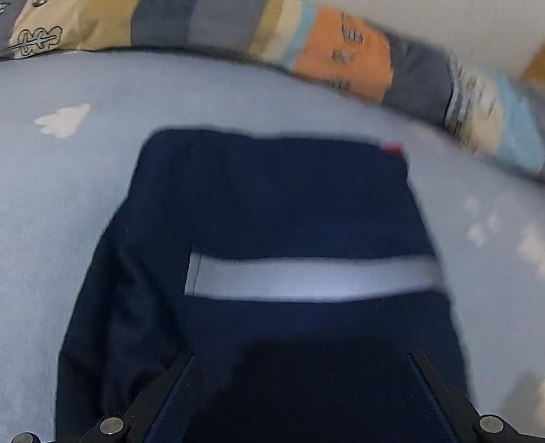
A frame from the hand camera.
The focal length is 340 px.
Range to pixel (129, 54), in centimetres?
Approx. 54.5 centimetres
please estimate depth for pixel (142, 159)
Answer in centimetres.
Approx. 24.2 centimetres
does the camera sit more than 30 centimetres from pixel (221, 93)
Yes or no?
Yes
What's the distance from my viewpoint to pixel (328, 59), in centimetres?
Approx. 55.7 centimetres
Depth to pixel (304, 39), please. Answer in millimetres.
Approx. 544 millimetres
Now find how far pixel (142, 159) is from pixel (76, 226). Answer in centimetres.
Approx. 9.2 centimetres
